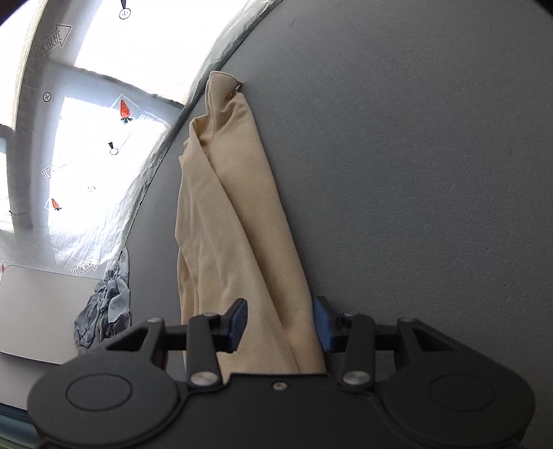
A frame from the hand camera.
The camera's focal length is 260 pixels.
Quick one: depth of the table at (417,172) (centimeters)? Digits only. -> 13.4
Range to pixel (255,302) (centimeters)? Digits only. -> 17.7
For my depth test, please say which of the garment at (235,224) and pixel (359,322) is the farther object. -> garment at (235,224)
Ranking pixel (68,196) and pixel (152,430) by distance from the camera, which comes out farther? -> pixel (68,196)
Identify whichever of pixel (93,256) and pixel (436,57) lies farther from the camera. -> pixel (93,256)
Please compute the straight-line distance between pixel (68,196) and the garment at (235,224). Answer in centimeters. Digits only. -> 84.3
